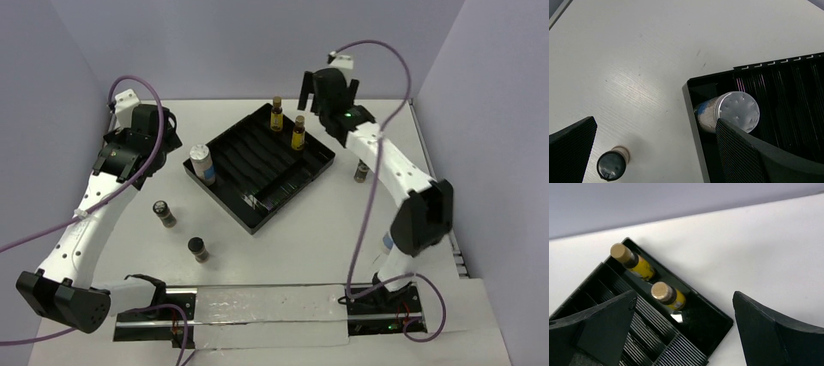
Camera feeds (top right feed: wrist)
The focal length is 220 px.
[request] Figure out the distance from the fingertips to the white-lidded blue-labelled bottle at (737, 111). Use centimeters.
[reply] 16.3cm.
